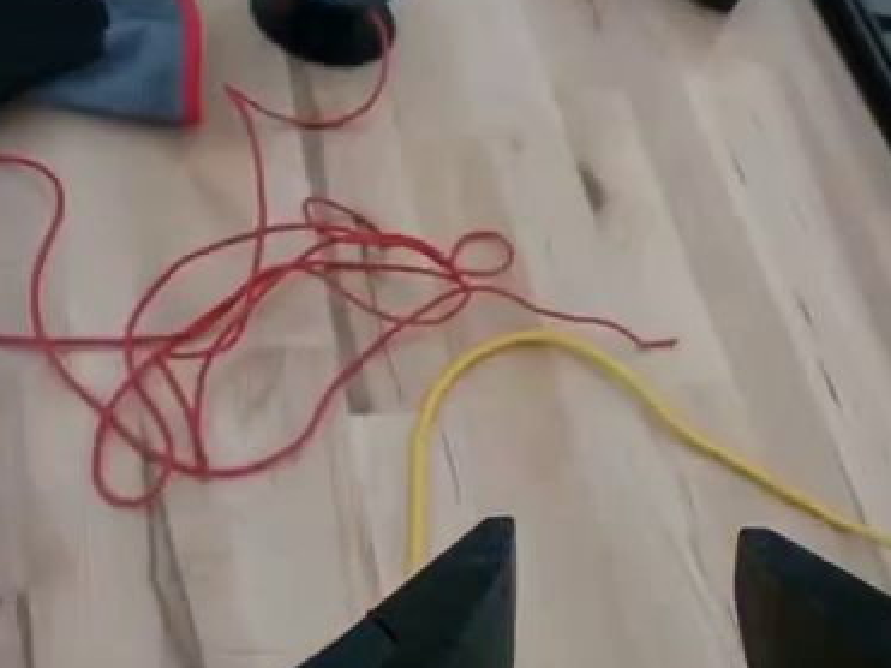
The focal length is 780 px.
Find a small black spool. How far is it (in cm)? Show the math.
Pixel: (318, 34)
Edges: (258, 26), (395, 26)
Span in the image = 395 - 258 = 137 px
Real span ~ 6.4 cm
Depth = focal length * real span / span in the image = 780 * 6.4 / 137 = 36.4 cm
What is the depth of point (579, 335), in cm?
34.2
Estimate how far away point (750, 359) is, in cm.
36.9
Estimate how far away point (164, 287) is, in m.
0.286
